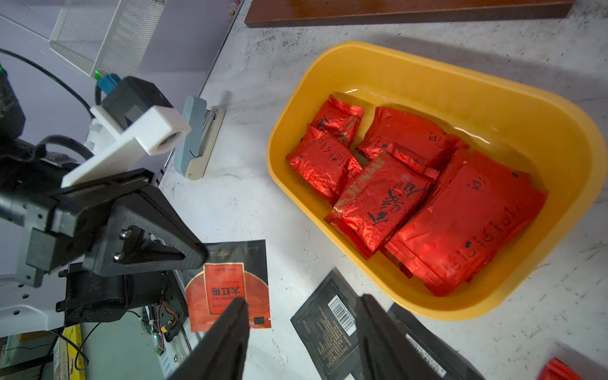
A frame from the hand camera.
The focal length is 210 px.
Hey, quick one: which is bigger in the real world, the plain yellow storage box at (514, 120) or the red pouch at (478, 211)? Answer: plain yellow storage box
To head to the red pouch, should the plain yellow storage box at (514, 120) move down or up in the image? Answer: down
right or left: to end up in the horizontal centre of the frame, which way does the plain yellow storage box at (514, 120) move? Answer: left
